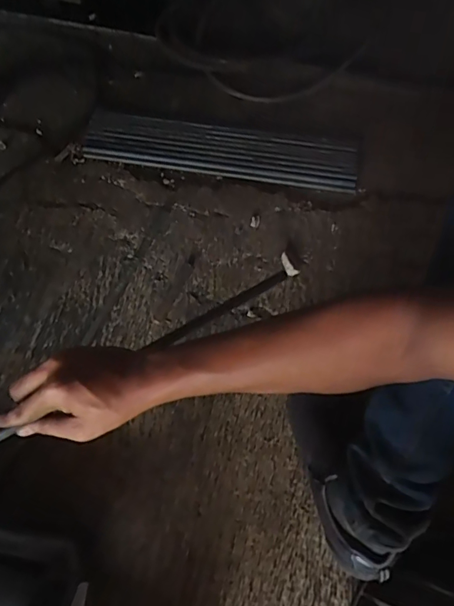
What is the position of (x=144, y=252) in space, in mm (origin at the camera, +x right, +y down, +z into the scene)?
(-137, -83, 770)

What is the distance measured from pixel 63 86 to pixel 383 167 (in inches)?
29.12

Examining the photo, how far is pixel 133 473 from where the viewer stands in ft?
2.046

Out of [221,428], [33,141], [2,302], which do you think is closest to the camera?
[221,428]

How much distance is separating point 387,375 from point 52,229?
611 mm

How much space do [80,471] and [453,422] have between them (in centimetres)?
45.3

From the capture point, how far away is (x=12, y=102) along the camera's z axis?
91.5 centimetres

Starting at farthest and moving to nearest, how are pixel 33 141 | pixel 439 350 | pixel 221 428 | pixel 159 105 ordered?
1. pixel 159 105
2. pixel 33 141
3. pixel 221 428
4. pixel 439 350

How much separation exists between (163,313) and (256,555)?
14.19 inches

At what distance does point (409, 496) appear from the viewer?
483 millimetres

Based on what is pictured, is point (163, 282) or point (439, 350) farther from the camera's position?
point (163, 282)

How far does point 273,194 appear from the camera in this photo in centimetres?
84.0

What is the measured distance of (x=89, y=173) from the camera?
0.849 m

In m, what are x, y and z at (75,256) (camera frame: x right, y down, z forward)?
(-0.250, -0.077, 0.768)

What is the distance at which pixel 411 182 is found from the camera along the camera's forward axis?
1.153m

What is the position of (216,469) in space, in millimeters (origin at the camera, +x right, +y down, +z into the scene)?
(-15, 226, 632)

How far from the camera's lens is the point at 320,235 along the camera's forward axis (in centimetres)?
80.8

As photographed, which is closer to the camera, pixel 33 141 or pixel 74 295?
pixel 74 295

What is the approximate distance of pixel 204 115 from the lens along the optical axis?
0.969 meters

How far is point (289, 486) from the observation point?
632 millimetres

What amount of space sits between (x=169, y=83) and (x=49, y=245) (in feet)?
1.522

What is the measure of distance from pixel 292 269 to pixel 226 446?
29.5cm

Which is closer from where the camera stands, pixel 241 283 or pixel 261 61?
pixel 241 283
